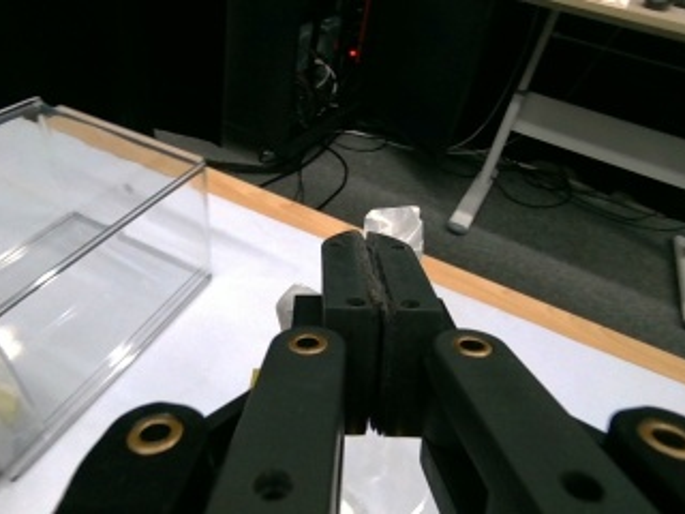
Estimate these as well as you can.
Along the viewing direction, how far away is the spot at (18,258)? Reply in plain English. Around 14.3 inches.
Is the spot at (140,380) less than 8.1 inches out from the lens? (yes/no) No
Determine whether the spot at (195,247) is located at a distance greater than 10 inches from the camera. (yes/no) Yes
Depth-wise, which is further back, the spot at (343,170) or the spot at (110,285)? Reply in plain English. That would be the spot at (343,170).
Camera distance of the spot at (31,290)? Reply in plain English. The camera is 8.1 inches from the spot at (31,290).
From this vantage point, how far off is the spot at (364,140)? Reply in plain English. I'd say 78.9 inches.
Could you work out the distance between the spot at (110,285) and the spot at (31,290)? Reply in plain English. 2.3 inches
